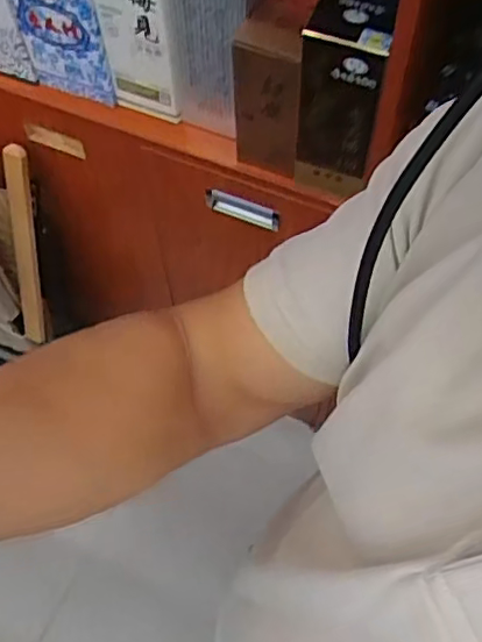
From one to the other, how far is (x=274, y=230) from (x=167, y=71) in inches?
10.14

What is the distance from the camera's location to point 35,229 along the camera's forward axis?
50.23 inches

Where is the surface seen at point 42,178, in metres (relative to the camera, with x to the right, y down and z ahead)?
(-0.345, -0.248, 1.200)

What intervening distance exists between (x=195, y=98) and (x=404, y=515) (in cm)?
73.5

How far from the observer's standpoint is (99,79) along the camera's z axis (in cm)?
94.4

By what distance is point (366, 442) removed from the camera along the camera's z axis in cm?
27.3

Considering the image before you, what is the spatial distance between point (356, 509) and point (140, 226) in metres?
0.959

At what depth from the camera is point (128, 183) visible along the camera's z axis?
1.094 meters

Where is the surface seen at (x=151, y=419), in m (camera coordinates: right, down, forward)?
(-0.043, 0.048, 0.341)

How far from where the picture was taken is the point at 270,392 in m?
0.377

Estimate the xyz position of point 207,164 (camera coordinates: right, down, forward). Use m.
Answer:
(-0.045, -0.214, 0.943)

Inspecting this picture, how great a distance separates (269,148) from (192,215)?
0.245 m

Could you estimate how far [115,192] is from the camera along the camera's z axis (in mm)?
1133

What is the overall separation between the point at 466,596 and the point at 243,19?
69.2 cm

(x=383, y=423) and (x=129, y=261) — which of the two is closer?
(x=383, y=423)

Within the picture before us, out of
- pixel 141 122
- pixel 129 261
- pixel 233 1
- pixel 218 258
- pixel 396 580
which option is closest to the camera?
pixel 396 580

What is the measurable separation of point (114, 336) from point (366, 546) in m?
0.153

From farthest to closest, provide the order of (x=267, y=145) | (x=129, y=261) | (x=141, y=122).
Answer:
1. (x=129, y=261)
2. (x=141, y=122)
3. (x=267, y=145)

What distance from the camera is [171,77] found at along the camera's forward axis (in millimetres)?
875

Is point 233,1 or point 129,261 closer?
point 233,1

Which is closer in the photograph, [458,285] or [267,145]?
[458,285]

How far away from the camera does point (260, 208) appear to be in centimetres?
94.9

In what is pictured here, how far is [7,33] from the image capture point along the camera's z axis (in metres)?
0.941
